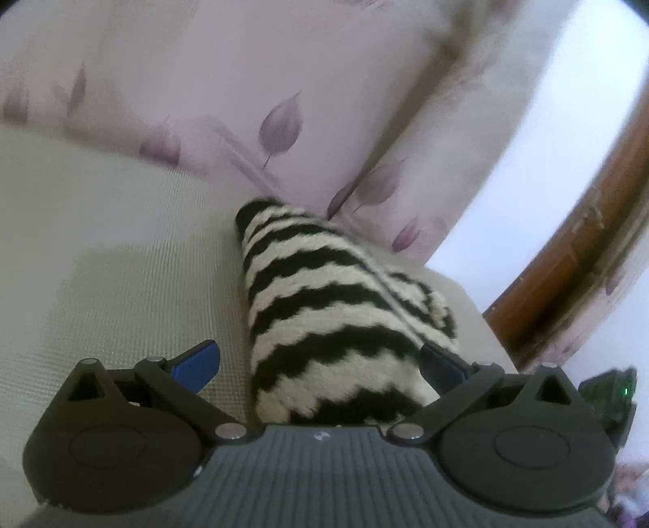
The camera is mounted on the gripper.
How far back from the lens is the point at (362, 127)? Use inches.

Close to 14.6 inches.

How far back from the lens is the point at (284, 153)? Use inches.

Close to 14.7 inches.

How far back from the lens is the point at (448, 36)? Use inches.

Close to 11.2 inches.

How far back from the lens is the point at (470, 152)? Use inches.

Close to 16.5 inches.

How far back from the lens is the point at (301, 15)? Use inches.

Close to 9.7 inches.

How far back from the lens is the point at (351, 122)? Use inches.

Close to 14.3 inches.

